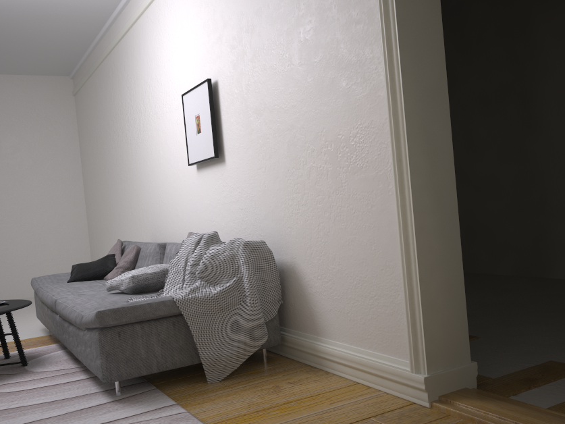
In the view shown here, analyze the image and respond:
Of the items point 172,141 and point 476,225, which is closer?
point 172,141

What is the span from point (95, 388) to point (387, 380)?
5.52 ft

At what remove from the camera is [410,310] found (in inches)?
104

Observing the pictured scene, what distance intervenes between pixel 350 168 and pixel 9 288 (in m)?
7.14

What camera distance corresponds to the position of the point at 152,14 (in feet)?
18.2

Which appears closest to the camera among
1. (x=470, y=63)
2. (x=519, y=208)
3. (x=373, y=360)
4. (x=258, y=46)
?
(x=373, y=360)

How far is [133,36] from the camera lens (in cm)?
614

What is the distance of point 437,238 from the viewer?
2668 millimetres

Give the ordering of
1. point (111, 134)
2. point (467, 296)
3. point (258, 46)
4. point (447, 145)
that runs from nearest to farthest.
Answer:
1. point (447, 145)
2. point (258, 46)
3. point (467, 296)
4. point (111, 134)

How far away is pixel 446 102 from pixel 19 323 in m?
5.28

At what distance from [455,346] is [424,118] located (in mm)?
1043

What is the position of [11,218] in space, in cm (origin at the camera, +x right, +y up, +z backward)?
(-388, -9, -866)

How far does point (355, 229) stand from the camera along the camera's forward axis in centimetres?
301

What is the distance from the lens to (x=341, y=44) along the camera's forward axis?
9.79ft

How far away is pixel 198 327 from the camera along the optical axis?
332 centimetres

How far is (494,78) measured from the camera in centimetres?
634

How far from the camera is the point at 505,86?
6.22m

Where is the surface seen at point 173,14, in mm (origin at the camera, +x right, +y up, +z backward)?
(-906, 1646, -5049)

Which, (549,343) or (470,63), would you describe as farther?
(470,63)

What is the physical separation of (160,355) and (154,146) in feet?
9.74

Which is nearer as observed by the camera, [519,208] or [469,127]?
[519,208]

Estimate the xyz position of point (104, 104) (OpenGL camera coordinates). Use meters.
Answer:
(-2.19, 1.33, -7.47)

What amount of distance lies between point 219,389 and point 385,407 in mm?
962
